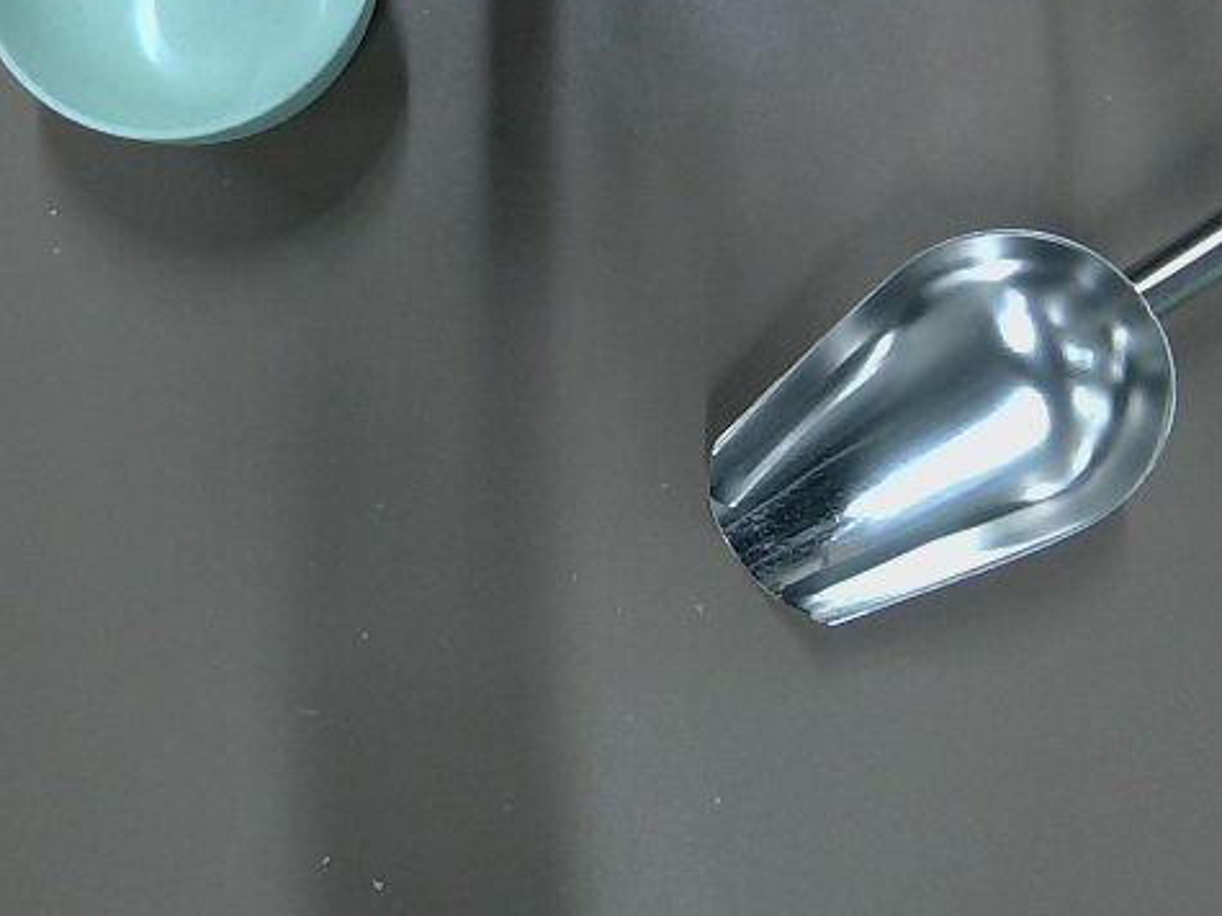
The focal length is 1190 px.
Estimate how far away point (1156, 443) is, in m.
0.365
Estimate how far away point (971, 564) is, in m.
0.379
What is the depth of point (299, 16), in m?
0.424
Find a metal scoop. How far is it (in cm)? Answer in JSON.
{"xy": [984, 407], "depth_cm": 37.9}
